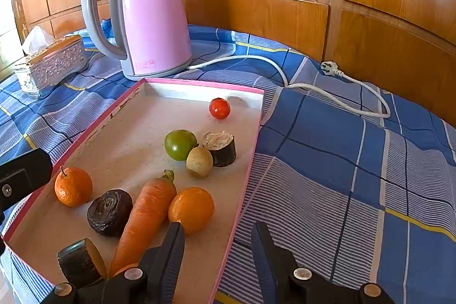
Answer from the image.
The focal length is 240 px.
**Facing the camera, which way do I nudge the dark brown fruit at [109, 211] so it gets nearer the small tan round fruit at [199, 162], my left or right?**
left

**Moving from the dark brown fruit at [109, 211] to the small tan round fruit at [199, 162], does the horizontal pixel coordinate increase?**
yes

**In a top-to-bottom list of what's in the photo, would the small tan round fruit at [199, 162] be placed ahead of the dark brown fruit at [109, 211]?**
yes

